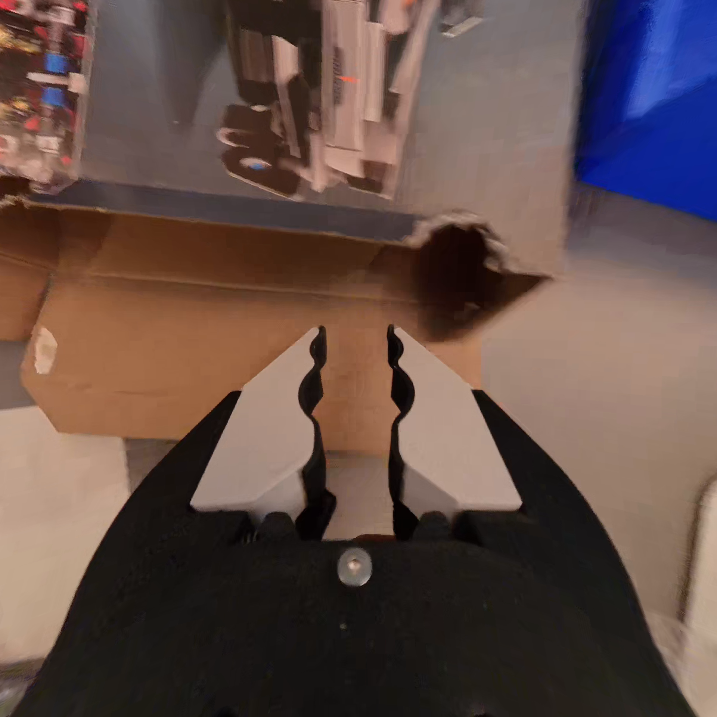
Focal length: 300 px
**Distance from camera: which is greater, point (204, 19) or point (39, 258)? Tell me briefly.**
It's point (39, 258).

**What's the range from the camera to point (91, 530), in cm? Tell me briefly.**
Looks like 18.3 cm.

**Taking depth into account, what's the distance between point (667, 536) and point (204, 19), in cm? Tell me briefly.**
roughly 37.0 cm

